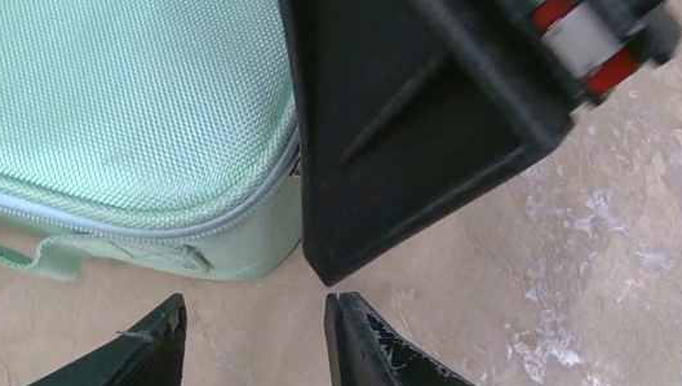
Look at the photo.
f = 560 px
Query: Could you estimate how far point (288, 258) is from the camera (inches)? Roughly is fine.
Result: 10 in
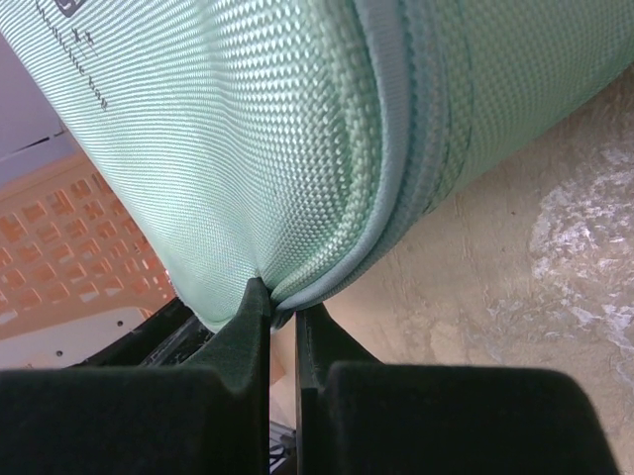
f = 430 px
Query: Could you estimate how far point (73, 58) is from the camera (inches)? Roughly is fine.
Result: 6 in
